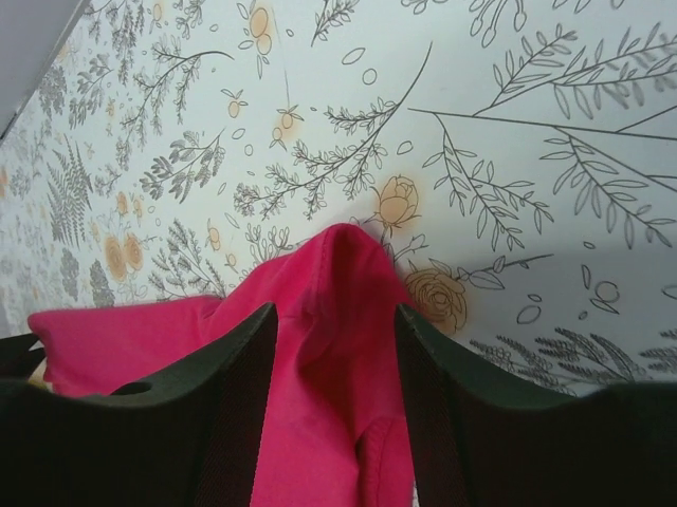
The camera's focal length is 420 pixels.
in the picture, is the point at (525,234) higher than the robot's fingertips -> yes
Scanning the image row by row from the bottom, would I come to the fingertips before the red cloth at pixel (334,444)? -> no
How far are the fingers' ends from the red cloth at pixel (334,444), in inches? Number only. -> 2.7
